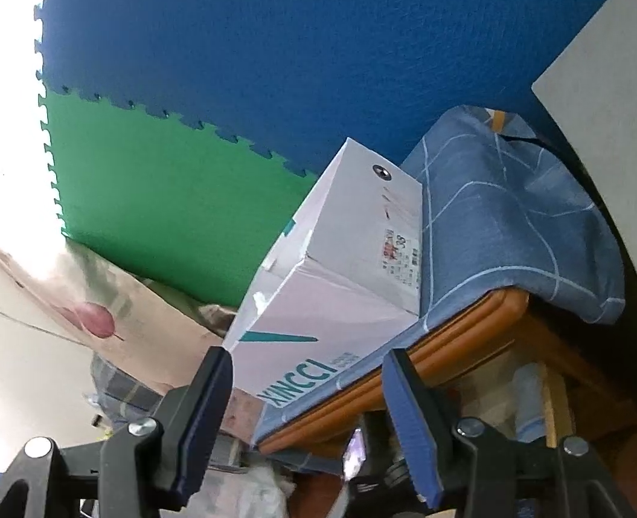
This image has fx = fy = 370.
Question: I need to know: is the spot at (197, 404) nearer the camera than the spot at (50, 245) is?
A) Yes
B) No
Answer: A

Question: Not the pixel distance, the real one: how far is the spot at (50, 245) from the spot at (197, 317)?
A) 556 millimeters
B) 1012 millimeters
Answer: A

Question: How far away does the spot at (81, 378) sit from the point where this was shot?
A) 1474 millimeters
B) 419 millimeters
C) 786 millimeters
Answer: A

Question: How far does the camera sit from the spot at (37, 315)?
A) 1499 millimeters
B) 1061 millimeters
C) 751 millimeters
Answer: A

Question: Quick one: depth of the spot at (453, 165)?
A) 256 millimeters
B) 400 millimeters
Answer: B

Question: Find the real distance, not the image one, between the spot at (453, 165) and the spot at (197, 404).
A) 182 millimeters
B) 391 millimeters
Answer: B

Question: In three-dimensional space, how far apart are the spot at (81, 378) and the spot at (199, 296)?
A) 1736 millimeters
B) 956 millimeters
C) 3154 millimeters
Answer: B

